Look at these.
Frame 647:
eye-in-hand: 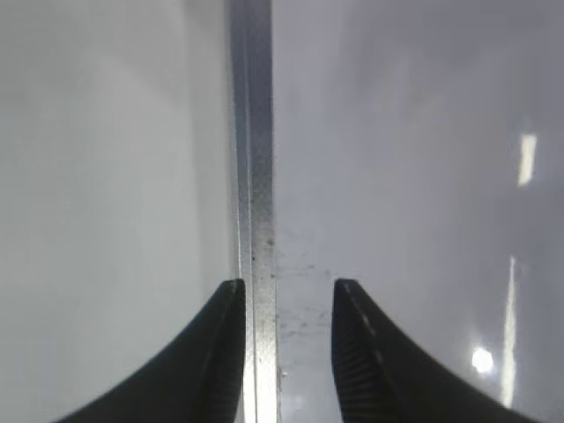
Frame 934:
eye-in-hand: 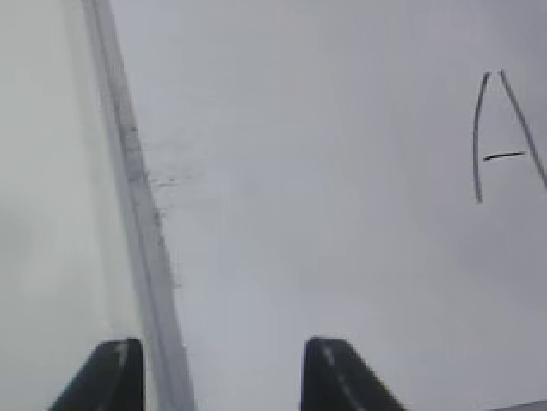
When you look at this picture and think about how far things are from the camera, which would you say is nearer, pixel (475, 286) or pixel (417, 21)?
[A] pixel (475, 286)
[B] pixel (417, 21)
[A] pixel (475, 286)
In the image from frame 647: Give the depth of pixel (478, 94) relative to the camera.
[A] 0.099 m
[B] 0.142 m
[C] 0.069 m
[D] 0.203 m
[D] 0.203 m
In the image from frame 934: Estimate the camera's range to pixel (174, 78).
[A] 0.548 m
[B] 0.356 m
[A] 0.548 m
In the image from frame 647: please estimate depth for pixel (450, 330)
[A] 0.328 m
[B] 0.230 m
[B] 0.230 m
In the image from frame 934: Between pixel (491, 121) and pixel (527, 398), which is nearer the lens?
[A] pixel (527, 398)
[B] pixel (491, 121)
[A] pixel (527, 398)
